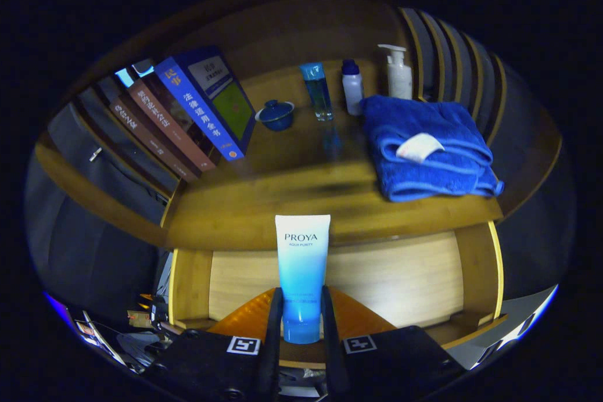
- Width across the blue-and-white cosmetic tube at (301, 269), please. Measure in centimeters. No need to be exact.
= 4
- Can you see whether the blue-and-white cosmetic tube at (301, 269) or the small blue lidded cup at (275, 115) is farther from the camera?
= small blue lidded cup
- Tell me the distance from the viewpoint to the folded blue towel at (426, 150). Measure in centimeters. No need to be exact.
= 15
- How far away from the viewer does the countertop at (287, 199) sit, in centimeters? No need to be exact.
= 25
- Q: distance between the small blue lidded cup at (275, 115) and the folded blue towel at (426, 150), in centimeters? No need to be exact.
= 25
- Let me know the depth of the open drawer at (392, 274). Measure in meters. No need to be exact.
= 0.25
